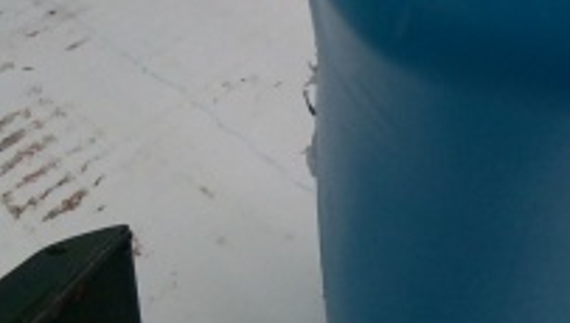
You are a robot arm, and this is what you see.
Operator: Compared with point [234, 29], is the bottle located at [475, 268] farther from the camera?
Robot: No
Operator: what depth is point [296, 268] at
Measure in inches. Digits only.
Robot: 8
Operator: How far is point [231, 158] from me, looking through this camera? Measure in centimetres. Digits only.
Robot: 23
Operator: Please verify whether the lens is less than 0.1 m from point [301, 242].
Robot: No
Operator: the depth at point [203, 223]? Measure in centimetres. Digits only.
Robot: 21
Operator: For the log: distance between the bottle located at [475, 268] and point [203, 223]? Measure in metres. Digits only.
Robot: 0.16
